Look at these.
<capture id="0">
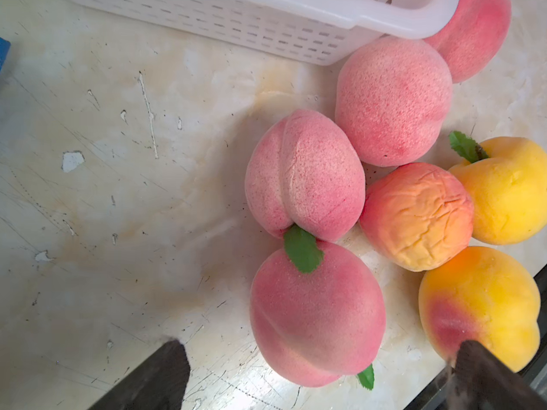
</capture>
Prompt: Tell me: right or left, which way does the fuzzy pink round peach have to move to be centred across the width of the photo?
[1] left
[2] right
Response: 1

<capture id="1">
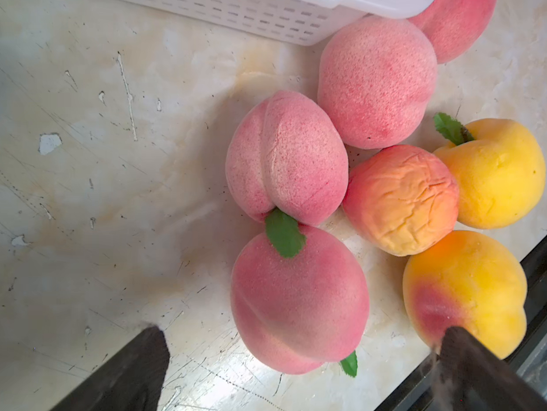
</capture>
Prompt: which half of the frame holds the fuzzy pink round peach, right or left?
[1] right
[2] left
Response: 1

